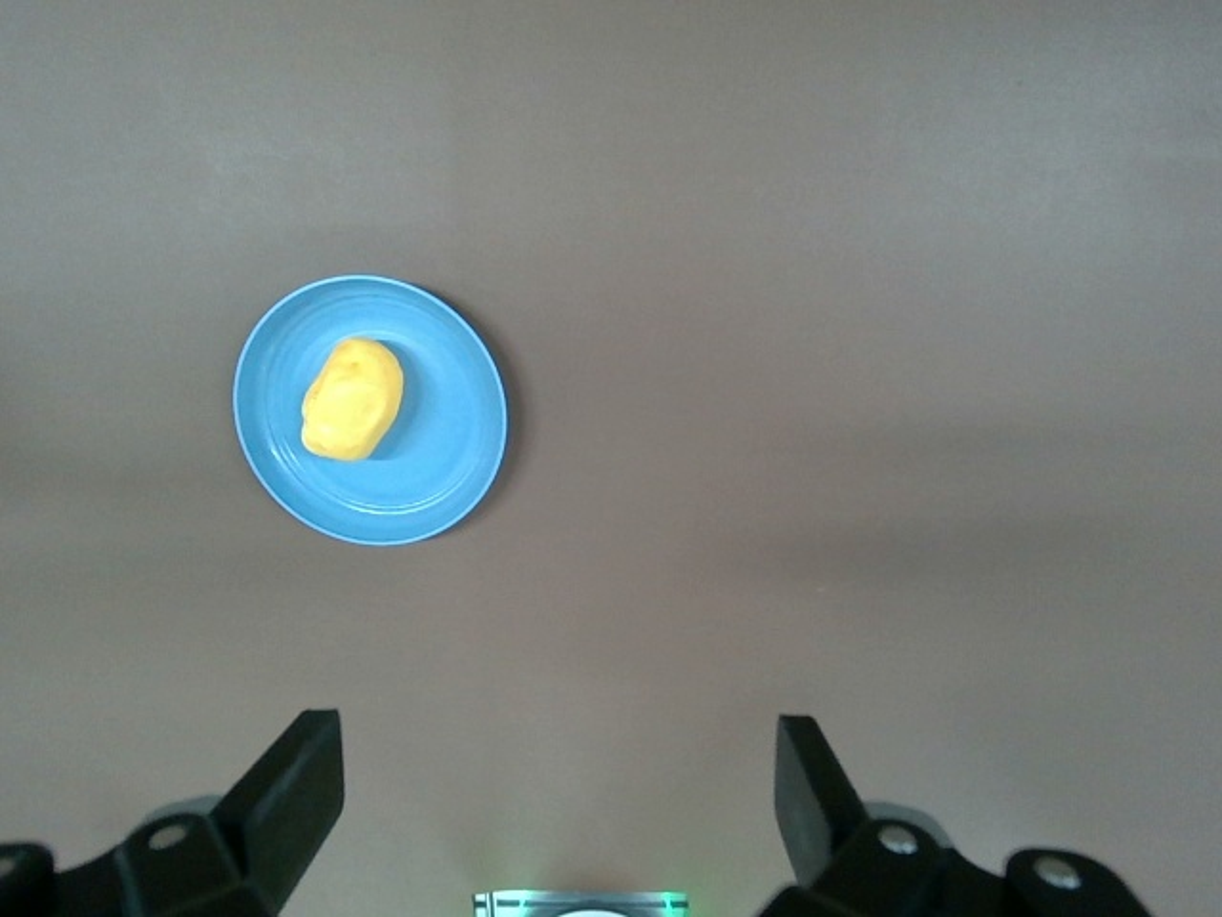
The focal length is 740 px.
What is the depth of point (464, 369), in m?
0.531
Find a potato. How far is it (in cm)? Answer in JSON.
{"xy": [354, 398], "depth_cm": 49.8}
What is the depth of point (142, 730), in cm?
62.8
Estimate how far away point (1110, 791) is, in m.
0.618
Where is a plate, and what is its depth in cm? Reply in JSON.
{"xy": [451, 449], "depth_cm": 55.0}
